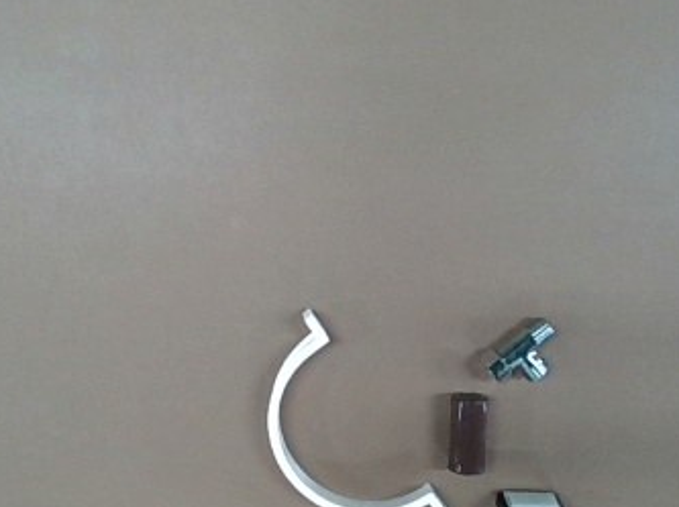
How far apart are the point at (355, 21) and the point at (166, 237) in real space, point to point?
Just about 0.223 m.
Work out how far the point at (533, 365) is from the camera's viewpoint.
Its depth is about 0.631 m.
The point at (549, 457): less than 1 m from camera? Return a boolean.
true
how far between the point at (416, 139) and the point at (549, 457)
Around 0.281 m.
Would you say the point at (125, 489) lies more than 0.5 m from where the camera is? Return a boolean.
true
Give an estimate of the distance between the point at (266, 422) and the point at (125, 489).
Looks like 0.135 m.
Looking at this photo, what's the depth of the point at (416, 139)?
It's 0.634 m away.
